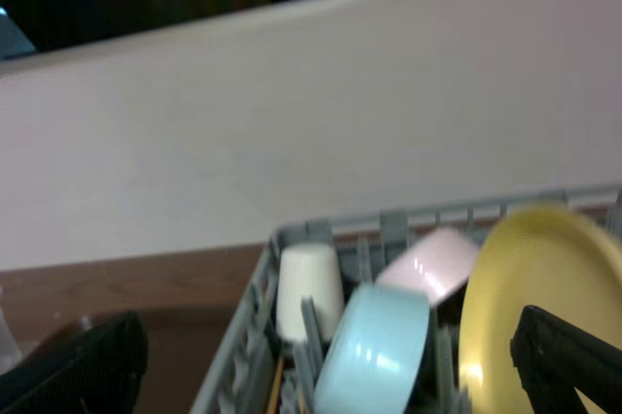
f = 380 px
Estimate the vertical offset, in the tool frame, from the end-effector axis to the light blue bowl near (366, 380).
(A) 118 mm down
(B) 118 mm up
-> (A) 118 mm down
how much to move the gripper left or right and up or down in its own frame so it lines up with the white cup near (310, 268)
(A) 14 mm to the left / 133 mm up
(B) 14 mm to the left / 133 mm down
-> (B) 14 mm to the left / 133 mm down
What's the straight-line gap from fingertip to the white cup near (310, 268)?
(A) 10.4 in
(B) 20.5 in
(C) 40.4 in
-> (A) 10.4 in
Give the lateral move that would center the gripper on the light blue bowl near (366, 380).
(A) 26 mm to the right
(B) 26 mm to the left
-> (A) 26 mm to the right
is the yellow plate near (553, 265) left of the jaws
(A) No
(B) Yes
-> (A) No
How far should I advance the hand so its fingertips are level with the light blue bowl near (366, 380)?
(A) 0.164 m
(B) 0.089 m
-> (B) 0.089 m
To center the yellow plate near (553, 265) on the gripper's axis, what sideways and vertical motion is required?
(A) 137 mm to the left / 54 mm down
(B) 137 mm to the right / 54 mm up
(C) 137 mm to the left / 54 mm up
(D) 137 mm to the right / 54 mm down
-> (D) 137 mm to the right / 54 mm down
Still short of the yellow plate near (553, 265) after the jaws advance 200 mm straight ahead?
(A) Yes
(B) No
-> (B) No
